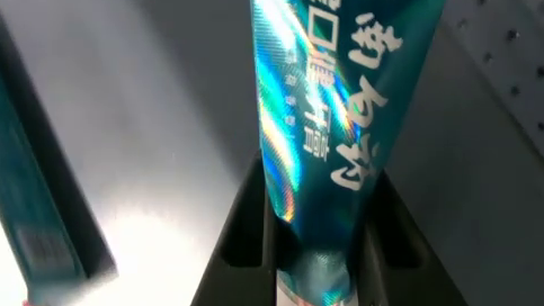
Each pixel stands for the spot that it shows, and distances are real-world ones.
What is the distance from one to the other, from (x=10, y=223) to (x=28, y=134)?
8.0 centimetres

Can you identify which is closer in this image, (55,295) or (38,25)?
(55,295)

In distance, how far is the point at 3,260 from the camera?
16.7 cm

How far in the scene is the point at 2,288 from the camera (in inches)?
6.40

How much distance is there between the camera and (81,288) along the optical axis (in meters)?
0.212

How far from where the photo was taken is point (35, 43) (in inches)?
9.81

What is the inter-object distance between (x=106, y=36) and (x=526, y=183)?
0.931 feet

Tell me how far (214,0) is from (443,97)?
0.164 meters

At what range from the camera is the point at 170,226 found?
22.4 cm

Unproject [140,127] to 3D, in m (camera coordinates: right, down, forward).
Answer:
(-0.085, -0.016, 0.240)

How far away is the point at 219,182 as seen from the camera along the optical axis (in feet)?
0.759

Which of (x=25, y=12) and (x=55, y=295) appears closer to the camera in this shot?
(x=55, y=295)

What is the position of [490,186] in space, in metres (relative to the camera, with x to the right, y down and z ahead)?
(0.132, 0.020, 0.217)

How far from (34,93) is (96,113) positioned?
41 mm

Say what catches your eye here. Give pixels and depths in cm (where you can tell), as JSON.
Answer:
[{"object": "box", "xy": [344, 114]}, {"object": "teal bar", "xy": [18, 181], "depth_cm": 19.8}]

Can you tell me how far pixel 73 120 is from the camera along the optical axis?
9.29 inches

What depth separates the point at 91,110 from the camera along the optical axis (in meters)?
0.240
